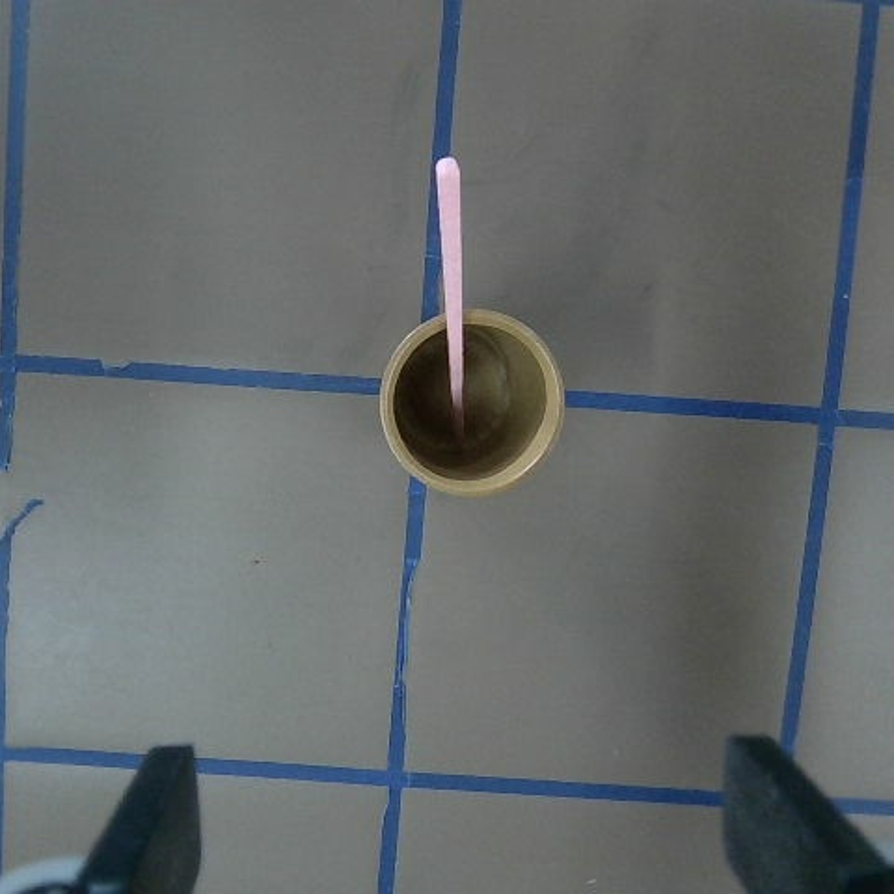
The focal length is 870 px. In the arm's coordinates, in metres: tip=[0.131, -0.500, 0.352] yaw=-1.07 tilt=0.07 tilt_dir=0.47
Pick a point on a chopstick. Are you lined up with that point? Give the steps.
Chopstick: pixel (453, 280)
Spot straight below the gripper: (413, 523)
Error right in the image ≈ 0.015 m
Error up in the image ≈ 0.116 m
Image right, in the arm's axes = (cos(yaw), sin(yaw)) = (cos(-1.07), sin(-1.07)) = (0.480, -0.877)
Image up, in the arm's axes = (-sin(yaw), cos(yaw)) = (0.877, 0.480)
Move = error right × image right + error up × image up = 0.015 × (0.480, -0.877) + 0.116 × (0.877, 0.480) = (0.109, 0.043) m
New position = tip + move = (0.131, -0.500) + (0.109, 0.043) = (0.240, -0.457) m
Distance to move = √(0.109² + 0.043²) = 0.117 m
Lined up (within 0.02 m)? 0.117 ≥ 0.02, so no
